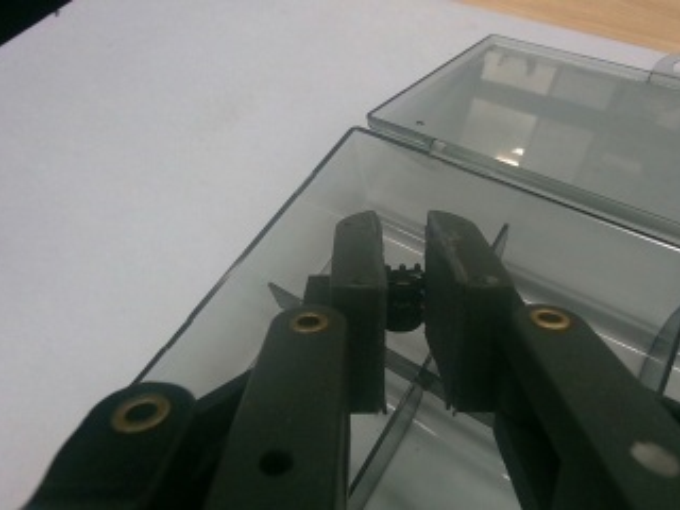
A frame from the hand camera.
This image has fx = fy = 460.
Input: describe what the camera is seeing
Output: A black two-jaw gripper is holding a small black toothed part over an open clear plastic box with dividers, on a white surface.
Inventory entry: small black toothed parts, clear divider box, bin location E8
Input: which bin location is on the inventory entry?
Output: Bin E8
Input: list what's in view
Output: Black gripper jaws, a small black toothed part, a clear divided box with its lid, and a white surface.
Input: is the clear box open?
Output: Yes, it's open.
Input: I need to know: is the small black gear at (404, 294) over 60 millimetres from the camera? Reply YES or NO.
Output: YES
